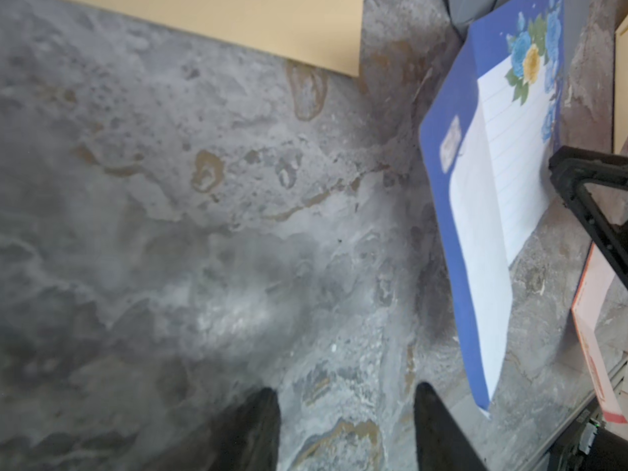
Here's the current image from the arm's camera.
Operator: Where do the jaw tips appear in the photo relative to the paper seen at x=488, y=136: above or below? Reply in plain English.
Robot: In the photo, the jaw tips are below the paper seen at x=488, y=136.
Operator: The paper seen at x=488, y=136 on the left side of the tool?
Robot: Nope.
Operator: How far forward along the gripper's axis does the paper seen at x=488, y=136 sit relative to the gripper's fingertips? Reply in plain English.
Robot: The paper seen at x=488, y=136: 0.084 m.
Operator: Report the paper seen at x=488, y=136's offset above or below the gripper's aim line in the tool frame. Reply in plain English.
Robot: The paper seen at x=488, y=136 is 0.047 m up.
